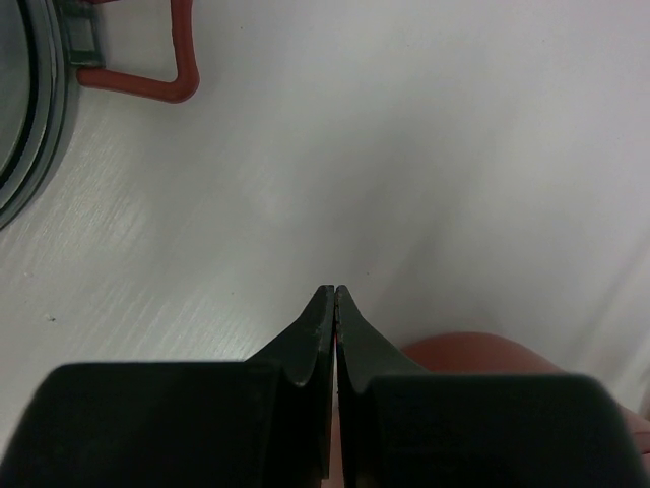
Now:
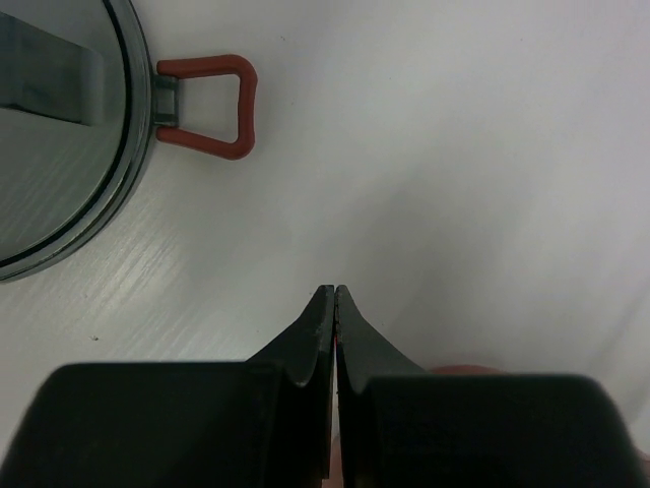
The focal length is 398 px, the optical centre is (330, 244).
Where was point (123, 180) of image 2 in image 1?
[45, 138]
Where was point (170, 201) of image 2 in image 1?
[110, 158]
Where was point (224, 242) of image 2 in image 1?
[182, 199]
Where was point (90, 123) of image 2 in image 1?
out of view
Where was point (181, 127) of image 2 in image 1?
[107, 67]
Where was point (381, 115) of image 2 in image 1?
[348, 34]
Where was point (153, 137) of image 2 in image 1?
[74, 82]
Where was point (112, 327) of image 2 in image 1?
[69, 305]
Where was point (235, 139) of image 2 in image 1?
[175, 77]
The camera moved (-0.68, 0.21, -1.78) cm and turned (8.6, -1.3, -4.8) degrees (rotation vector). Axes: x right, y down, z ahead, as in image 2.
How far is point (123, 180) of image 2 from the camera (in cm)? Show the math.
In image 1: (45, 138)
Lens distortion: small
Without the rotation = (45, 138) rotated by (-8.6, 1.3, 4.8) degrees = (74, 179)
Disparity in x = 74 - 123 = -49 px
Pixels from centre = 74 - 330 = -256 px
Depth = (focal length · move right - pixels from centre · move ahead) / disparity = (398 · (-0.68) - (-256) · (-1.78)) / (-49) = (-270.64 - 455.68) / (-49) = -726.32 / (-49) = 14.8 cm
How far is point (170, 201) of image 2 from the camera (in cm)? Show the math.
In image 1: (110, 158)
Lens distortion: small
Without the rotation = (110, 158) rotated by (-8.6, 1.3, 4.8) degrees = (132, 203)
Disparity in x = 132 - 170 = -38 px
Pixels from centre = 132 - 330 = -198 px
Depth = (focal length · move right - pixels from centre · move ahead) / disparity = (398 · (-0.68) - (-198) · (-1.78)) / (-38) = (-270.64 - 352.44) / (-38) = -623.08 / (-38) = 16.4 cm
